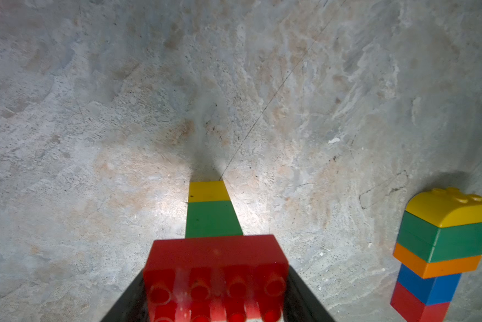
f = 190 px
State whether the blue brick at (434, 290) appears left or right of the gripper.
right
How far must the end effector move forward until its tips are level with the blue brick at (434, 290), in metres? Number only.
0.060
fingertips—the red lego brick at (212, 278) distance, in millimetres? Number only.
16
